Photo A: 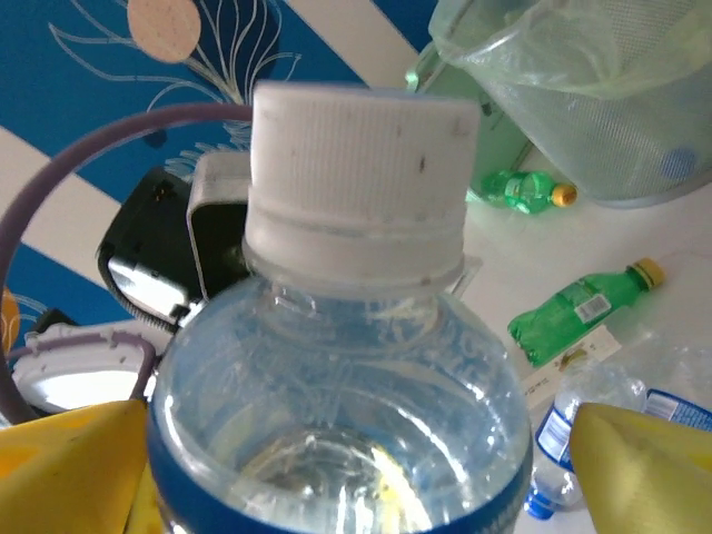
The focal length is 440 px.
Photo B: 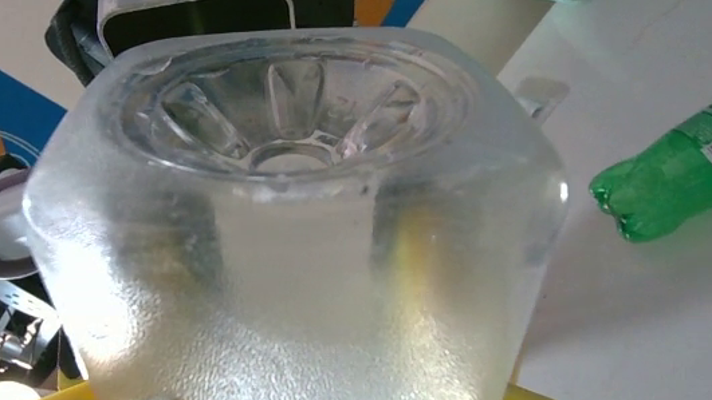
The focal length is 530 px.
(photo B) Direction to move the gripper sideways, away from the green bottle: left.
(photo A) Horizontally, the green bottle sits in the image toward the right.
